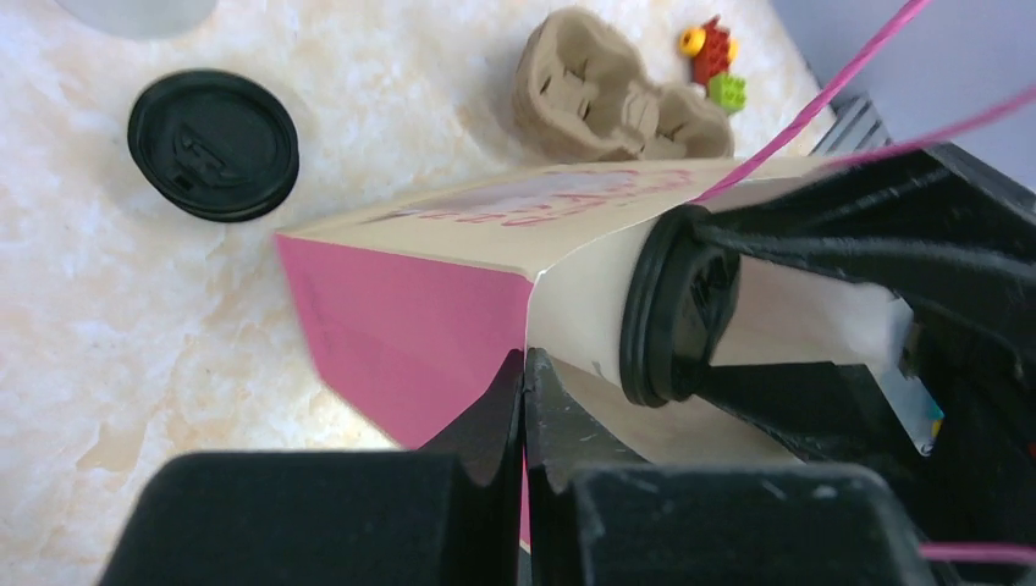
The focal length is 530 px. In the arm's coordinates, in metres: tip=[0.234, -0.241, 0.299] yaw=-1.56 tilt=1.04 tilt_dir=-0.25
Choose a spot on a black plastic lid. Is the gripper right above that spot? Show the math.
Black plastic lid: pixel (214, 139)
Going straight down, the gripper lands at: (373, 355)
Gap right in the image ≈ -0.113 m
Gap up in the image ≈ 0.137 m
Image right, in the arm's axes = (cos(yaw), sin(yaw)) = (cos(-1.56), sin(-1.56)) = (0.011, -1.000)
Image up, in the arm's axes = (-sin(yaw), cos(yaw)) = (1.000, 0.011)
Move = gap right × image right + gap up × image up = -0.113 × (0.011, -1.000) + 0.137 × (1.000, 0.011) = (0.136, 0.115) m
Goal = tip + move = (0.234, -0.241) + (0.136, 0.115) = (0.370, -0.126) m
Distance to move = √(0.136² + 0.115²) = 0.178 m
Lined up (within 0.02 m)? 0.178 ≥ 0.02, so no
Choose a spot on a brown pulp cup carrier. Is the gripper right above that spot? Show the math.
Brown pulp cup carrier: pixel (599, 112)
Going straight down, the gripper lands at: (373, 355)
Gap right in the image ≈ 0.171 m
Gap up in the image ≈ 0.208 m
Image right, in the arm's axes = (cos(yaw), sin(yaw)) = (cos(-1.56), sin(-1.56)) = (0.011, -1.000)
Image up, in the arm's axes = (-sin(yaw), cos(yaw)) = (1.000, 0.011)
Move = gap right × image right + gap up × image up = 0.171 × (0.011, -1.000) + 0.208 × (1.000, 0.011) = (0.210, -0.169) m
Goal = tip + move = (0.234, -0.241) + (0.210, -0.169) = (0.444, -0.410) m
Distance to move = √(0.210² + (-0.169)²) = 0.270 m
Lined up (within 0.02 m)? 0.270 ≥ 0.02, so no
